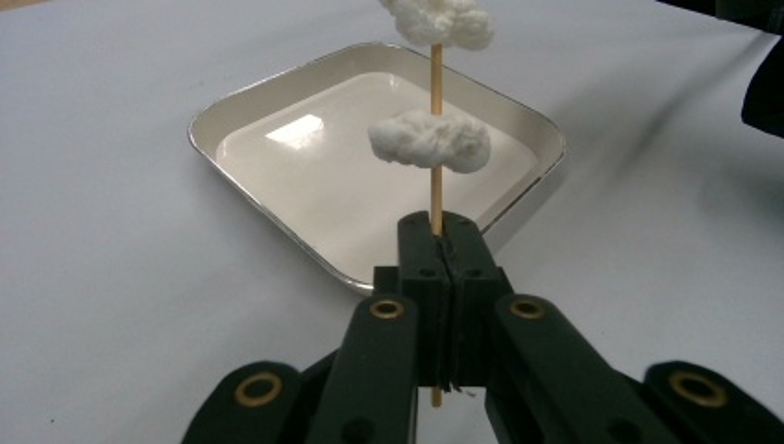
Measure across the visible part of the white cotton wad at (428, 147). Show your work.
Actual size ≈ 1.2 cm
Endpoints: (426, 166), (432, 115)
Apparent size = √((432 - 426)² + (166 - 115)²) = 51 px
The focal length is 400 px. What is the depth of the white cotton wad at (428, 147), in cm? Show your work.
Distance from the camera = focal length · actual size / apparent size = 400 · 1.2 / 51 = 9.4 cm
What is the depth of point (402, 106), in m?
0.245
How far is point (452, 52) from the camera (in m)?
0.303
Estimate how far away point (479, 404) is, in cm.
13.5
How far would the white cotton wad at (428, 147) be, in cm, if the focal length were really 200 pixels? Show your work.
Distance from the camera = focal length · actual size / apparent size = 200 · 1.2 / 51 = 4.7 cm
